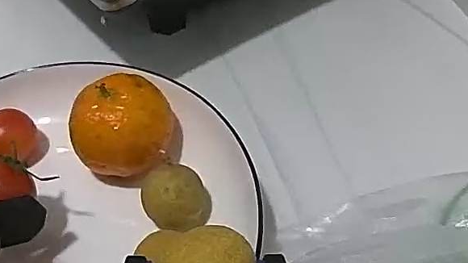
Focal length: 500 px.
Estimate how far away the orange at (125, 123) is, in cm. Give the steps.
Physical size ≈ 4.3 cm
Endpoints: (74, 149), (167, 102)
Size in pixels = sqrt((167 - 74)^2 + (149 - 102)^2) = 104 px
Depth = focal length * physical size / size in pixels = 500 * 4.3 / 104 = 20.7 cm
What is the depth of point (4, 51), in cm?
31.0
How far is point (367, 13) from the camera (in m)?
0.312
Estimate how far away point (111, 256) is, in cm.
19.4
